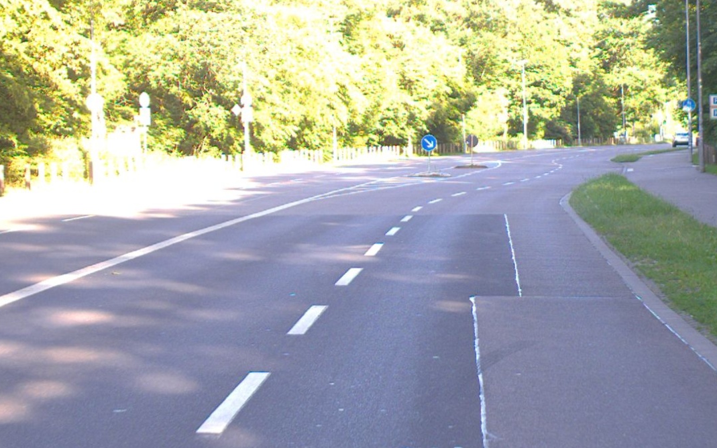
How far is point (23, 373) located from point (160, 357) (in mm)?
1174

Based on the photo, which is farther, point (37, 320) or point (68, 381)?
point (37, 320)

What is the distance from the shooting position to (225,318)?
1988cm

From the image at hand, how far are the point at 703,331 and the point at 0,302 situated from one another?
6.81 meters

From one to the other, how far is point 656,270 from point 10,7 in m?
27.8

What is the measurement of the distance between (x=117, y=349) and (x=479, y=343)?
2.70 m

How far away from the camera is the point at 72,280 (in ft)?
81.7

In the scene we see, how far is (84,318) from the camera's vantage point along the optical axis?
19944 millimetres

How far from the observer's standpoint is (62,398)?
45.3ft

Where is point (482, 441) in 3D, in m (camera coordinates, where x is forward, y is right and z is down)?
(11.84, 0.64, 1.11)

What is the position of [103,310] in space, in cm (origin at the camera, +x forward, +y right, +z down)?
(2080, -229, 77)

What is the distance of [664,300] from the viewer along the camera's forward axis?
72.9 ft

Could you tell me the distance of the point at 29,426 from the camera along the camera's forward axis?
12.3 metres

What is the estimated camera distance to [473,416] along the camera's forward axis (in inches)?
507

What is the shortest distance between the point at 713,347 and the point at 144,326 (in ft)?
15.8

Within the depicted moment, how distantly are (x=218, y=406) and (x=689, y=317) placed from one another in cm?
766

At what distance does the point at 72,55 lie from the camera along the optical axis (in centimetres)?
7468

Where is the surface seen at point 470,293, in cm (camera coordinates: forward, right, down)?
(2277, 111, 68)

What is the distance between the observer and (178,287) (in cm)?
2367
